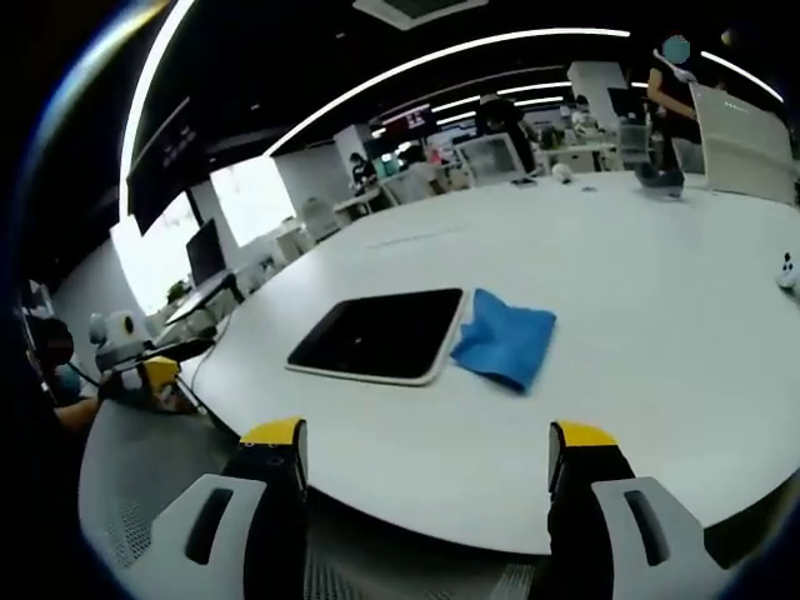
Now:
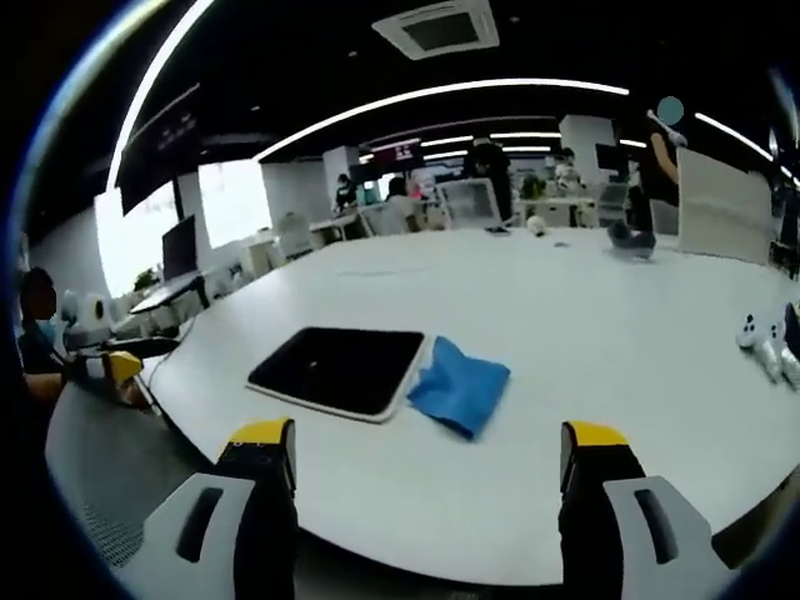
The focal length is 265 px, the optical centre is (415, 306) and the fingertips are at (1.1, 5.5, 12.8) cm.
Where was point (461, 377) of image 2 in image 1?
[505, 328]
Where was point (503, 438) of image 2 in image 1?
[554, 389]
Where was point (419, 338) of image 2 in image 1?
[457, 294]
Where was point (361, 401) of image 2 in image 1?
[404, 366]
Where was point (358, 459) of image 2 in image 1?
[403, 426]
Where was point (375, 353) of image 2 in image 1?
[414, 316]
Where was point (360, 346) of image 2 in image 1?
[398, 311]
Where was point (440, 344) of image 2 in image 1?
[480, 297]
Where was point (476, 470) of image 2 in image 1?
[525, 426]
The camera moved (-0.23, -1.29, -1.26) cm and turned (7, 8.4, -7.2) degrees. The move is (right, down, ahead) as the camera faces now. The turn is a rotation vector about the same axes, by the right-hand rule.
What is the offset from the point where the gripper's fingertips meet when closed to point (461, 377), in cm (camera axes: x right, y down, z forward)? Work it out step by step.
Match in image 1: (505, 328)
Lens distortion: small
Without the rotation = (505, 328) rotated by (-7, -8.4, 7.2) degrees = (459, 368)
Disparity in y = 368 - 377 = -9 px, too small to triangulate
Estimated depth ≈ 25.4 cm
Right of the camera ≈ 4.6 cm
Down from the camera ≈ 7.0 cm
Offset = (right, down, depth) - fingertips = (4.6, 7.0, 25.4) - (1.1, 5.5, 12.8) = (3.5, 1.5, 12.6) cm
Between the fingers? no
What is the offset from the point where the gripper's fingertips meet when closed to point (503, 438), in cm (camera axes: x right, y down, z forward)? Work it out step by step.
Match in image 1: (554, 389)
Lens distortion: too large to triangulate
Estimated depth ≈ 19.7 cm
Right of the camera ≈ 7.5 cm
Down from the camera ≈ 11.2 cm
Offset = (right, down, depth) - fingertips = (7.5, 11.2, 19.7) - (1.1, 5.5, 12.8) = (6.4, 5.7, 6.9) cm
Between the fingers? no
